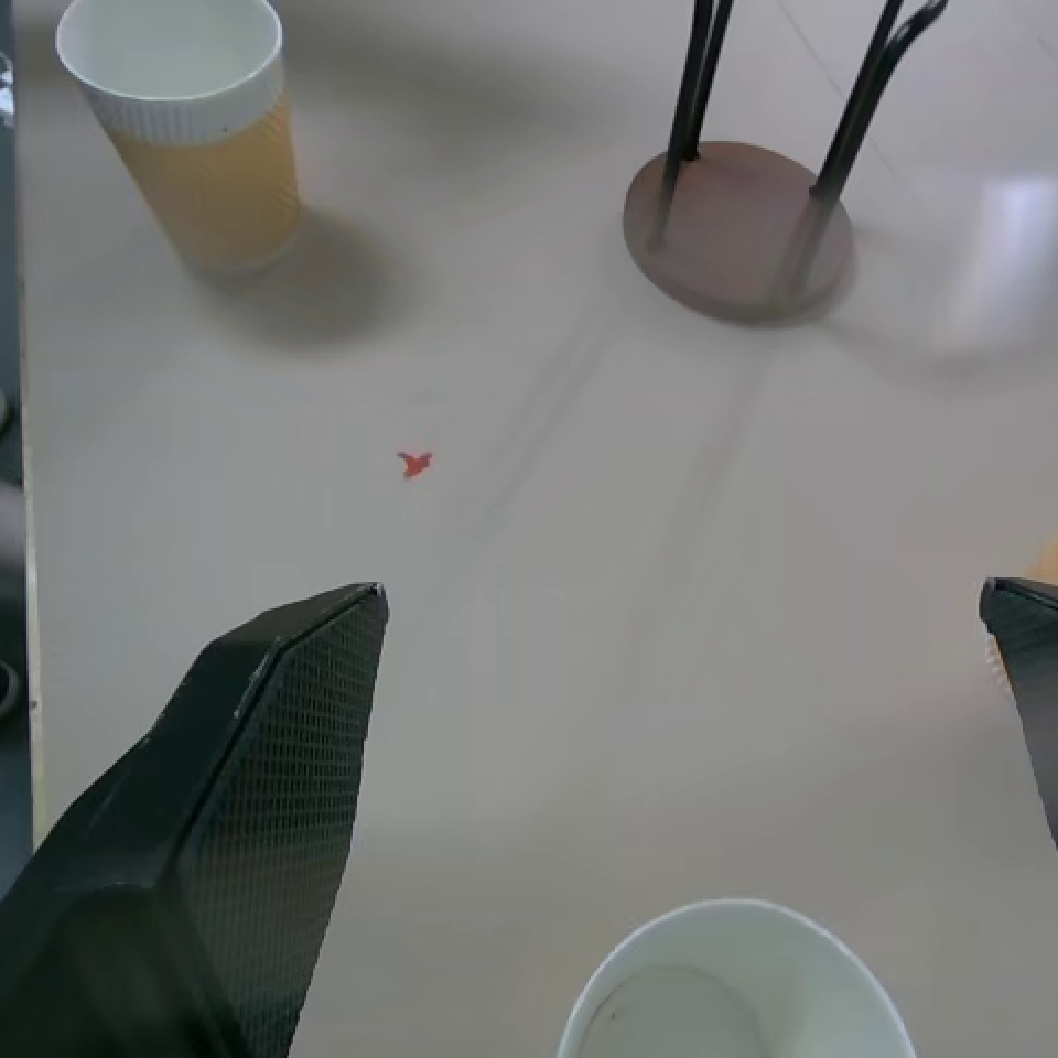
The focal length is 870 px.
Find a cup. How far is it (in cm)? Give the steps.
Pixel: (210, 122)
Edges: (111, 140), (289, 122)
Size in pixels = √((289 - 111)² + (140 - 122)²) = 179 px
Actual size ≈ 5.9 cm
Depth = focal length × actual size / size in pixels = 870 × 5.9 / 179 = 28.7 cm
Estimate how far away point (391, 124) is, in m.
0.404
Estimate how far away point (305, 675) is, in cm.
7.8
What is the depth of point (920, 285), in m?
0.395
